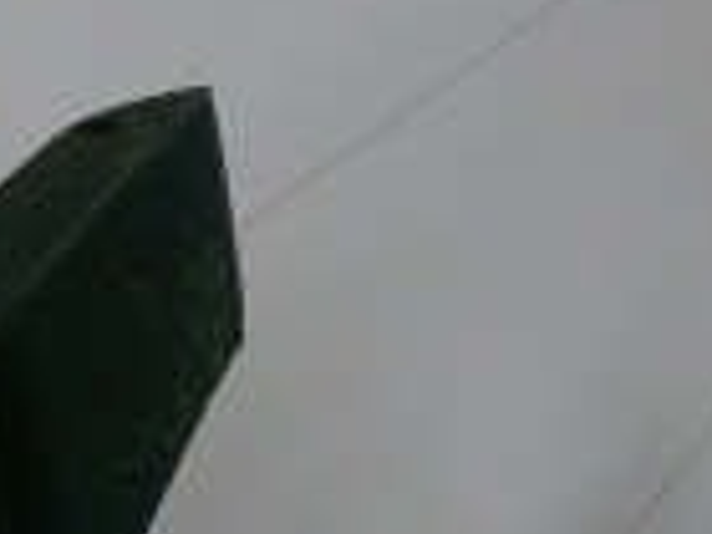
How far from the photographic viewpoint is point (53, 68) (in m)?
0.247

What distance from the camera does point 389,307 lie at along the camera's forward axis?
0.649 feet

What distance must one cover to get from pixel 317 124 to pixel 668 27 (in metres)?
0.086

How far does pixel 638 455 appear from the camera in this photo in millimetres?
174

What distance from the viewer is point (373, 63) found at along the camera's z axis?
245mm

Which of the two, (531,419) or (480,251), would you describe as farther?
(480,251)

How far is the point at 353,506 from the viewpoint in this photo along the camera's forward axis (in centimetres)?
17.2

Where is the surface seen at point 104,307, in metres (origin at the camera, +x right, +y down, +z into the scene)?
(-0.017, 0.003, 0.085)

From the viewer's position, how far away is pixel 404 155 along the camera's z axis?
225 mm

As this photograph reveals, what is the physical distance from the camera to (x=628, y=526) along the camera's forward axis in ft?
0.543

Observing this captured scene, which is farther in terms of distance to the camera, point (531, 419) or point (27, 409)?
point (531, 419)

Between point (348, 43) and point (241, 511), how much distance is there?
117 mm

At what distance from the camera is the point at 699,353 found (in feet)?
0.612

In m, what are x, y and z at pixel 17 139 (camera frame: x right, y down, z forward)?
(-0.064, -0.025, 0.233)

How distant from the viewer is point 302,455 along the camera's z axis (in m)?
0.179

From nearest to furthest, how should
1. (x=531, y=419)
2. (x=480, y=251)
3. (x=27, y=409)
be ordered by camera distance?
(x=27, y=409) → (x=531, y=419) → (x=480, y=251)

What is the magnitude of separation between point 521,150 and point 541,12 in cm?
4.9

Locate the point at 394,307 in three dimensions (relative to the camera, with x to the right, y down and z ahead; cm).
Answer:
(0.7, 0.7, 19.8)

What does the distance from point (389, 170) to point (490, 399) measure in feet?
0.191

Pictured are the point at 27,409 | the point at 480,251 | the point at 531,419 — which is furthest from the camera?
the point at 480,251

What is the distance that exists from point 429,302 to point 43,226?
0.396 ft
